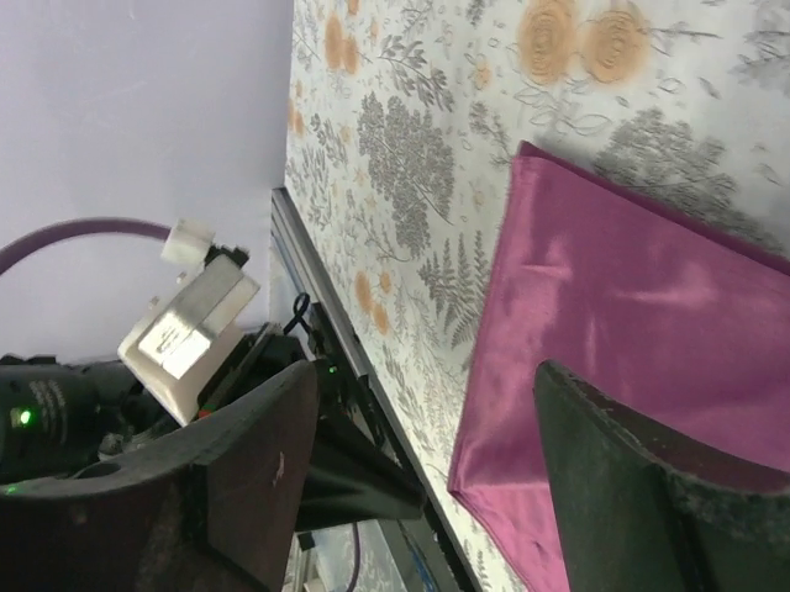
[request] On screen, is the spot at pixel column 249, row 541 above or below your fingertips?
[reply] Below
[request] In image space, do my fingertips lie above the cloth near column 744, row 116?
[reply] Nope
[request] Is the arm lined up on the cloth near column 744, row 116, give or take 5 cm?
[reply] Nope
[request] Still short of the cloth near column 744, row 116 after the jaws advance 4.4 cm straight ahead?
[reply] Yep
